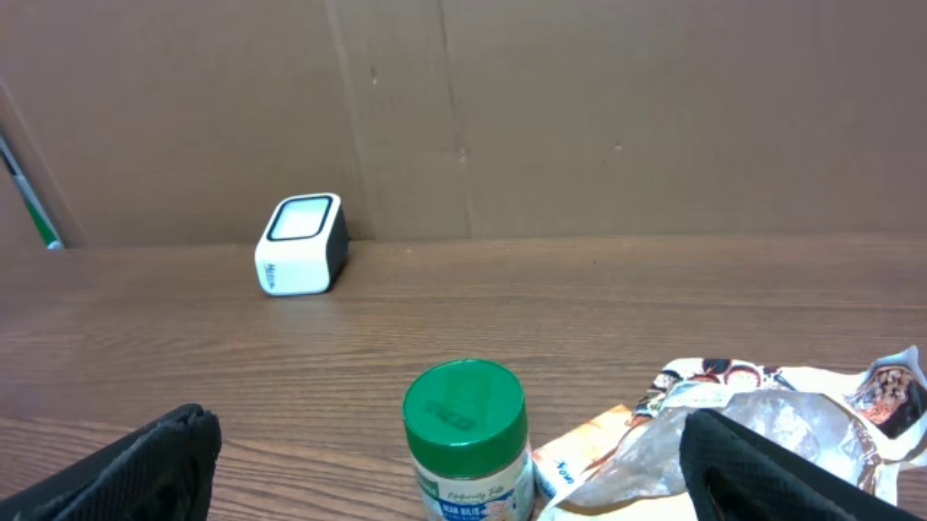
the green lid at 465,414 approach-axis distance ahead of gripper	11.5 cm
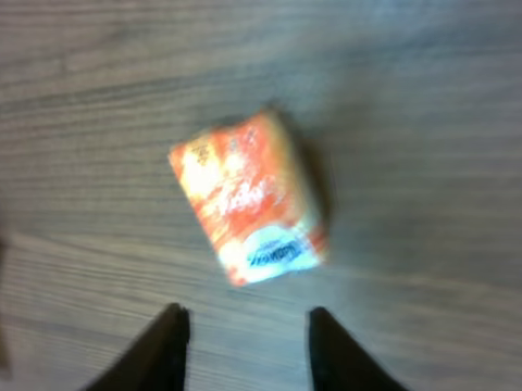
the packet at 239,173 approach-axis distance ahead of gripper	7.2 cm
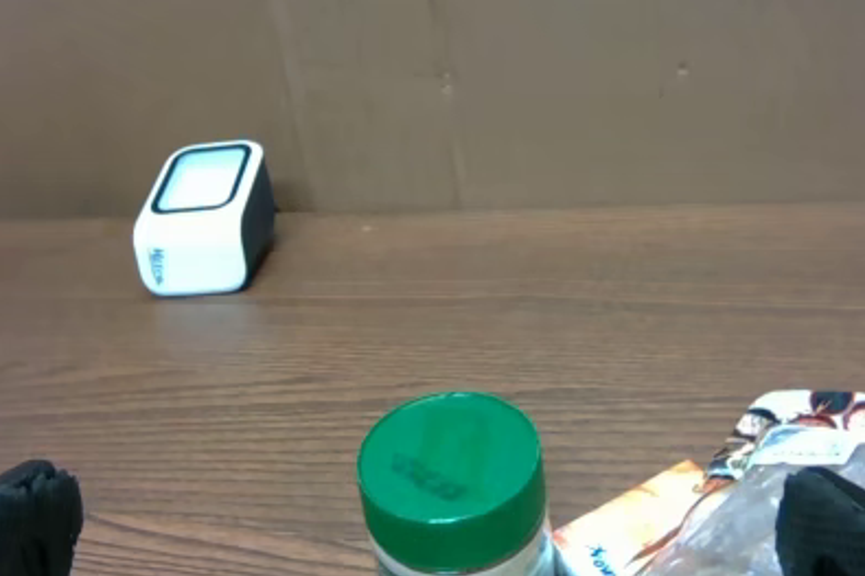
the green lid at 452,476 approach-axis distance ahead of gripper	11.4 cm
